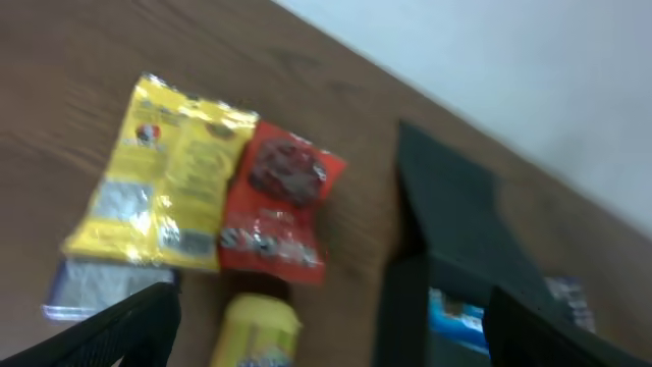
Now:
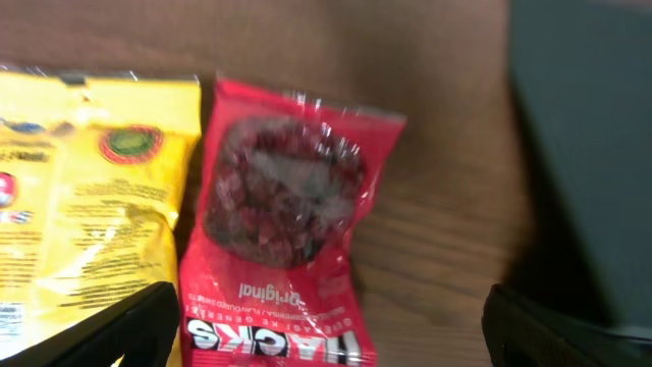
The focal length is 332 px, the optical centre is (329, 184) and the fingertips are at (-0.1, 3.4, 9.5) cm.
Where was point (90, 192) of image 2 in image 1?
[199, 145]
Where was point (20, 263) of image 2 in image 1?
[157, 167]
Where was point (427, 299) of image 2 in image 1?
[345, 260]
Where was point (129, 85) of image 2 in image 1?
[220, 106]
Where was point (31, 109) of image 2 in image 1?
[168, 103]
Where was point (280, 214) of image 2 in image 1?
[287, 183]
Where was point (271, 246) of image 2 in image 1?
[281, 194]
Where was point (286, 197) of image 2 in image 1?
[291, 177]
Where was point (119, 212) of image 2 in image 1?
[213, 157]
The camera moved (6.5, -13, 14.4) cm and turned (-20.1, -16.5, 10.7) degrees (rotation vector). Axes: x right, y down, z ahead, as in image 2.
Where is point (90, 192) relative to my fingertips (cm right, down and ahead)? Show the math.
Match in image 1: (199, 145)
Lens distortion: small
With the camera's turn undone = (199, 145) rotated by (20.1, 16.5, -10.7) degrees = (278, 42)
Shift in x = 278 - 90 = 188 px
Pixels from centre = 278 - 329 = -51 px
Depth = (focal length * move right - pixels from centre * move ahead) / shift = (332 * 6.5 - (-51) * 14.4) / 188 = (2158 - (-734.4)) / 188 = 2892.4 / 188 = 15.4 cm
Right of the camera = (x - centre x) * depth / focal length = (90 - 329) * 15.4 / 332 = -11.1 cm
Down from the camera = (y - centre y) * depth / focal length = (192 - 184) * 15.4 / 332 = 0.4 cm
Offset = (right, down, depth) - fingertips = (-11.1, 0.4, 15.4) - (-0.1, 3.4, 9.5) = (-11.0, -3.0, 5.9) cm
Would the fingertips close on that exact spot? no
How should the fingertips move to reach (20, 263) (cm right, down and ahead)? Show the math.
Match in image 1: (157, 167)
Lens distortion: small
With the camera's turn undone = (157, 167) rotated by (20.1, 16.5, -10.7) degrees = (248, 75)
Shift in x = 248 - 20 = 228 px
Pixels from centre = 248 - 329 = -81 px
Depth = (focal length * move right - pixels from centre * move ahead) / shift = (332 * 6.5 - (-81) * 14.4) / 228 = (2158 - (-1166.4)) / 228 = 3324.4 / 228 = 14.6 cm
Right of the camera = (x - centre x) * depth / focal length = (20 - 329) * 14.6 / 332 = -13.6 cm
Down from the camera = (y - centre y) * depth / focal length = (263 - 184) * 14.6 / 332 = 3.5 cm
Offset = (right, down, depth) - fingertips = (-13.6, 3.5, 14.6) - (-0.1, 3.4, 9.5) = (-13.5, 0.1, 5.1) cm
Would the fingertips close on that exact spot? no
